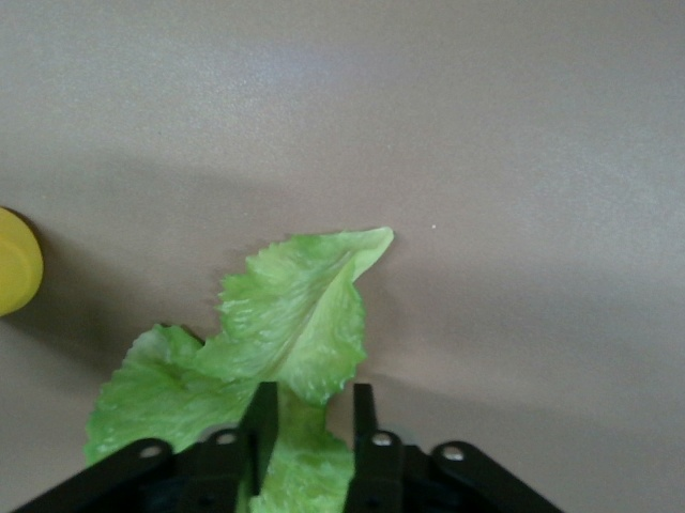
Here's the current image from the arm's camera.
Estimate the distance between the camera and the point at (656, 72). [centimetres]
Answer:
15.2 cm
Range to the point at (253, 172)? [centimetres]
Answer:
16.4 cm
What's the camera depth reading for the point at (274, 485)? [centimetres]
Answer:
17.2 cm
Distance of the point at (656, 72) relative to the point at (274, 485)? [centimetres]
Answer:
22.0 cm
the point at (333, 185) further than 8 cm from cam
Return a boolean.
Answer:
True
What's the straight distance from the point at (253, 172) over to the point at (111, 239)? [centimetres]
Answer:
6.6 cm
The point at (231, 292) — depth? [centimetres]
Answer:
16.1 cm
